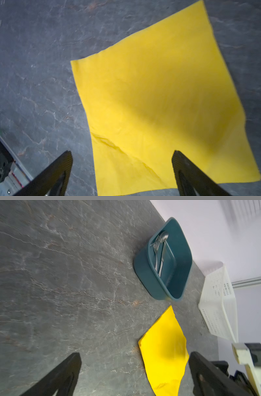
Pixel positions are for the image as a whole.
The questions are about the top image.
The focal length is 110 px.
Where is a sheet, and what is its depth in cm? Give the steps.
Position in the image: (158, 101)
Edge pixels: (90, 130), (237, 92)
Size in pixels = sqrt((237 - 90)^2 + (130 - 92)^2) = 152 px
True size ≈ 20.0 cm
Depth = focal length * true size / size in pixels = 110 * 20.0 / 152 = 14.5 cm
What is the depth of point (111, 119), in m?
0.17
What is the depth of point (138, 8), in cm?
15.9
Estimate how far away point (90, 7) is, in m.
0.19
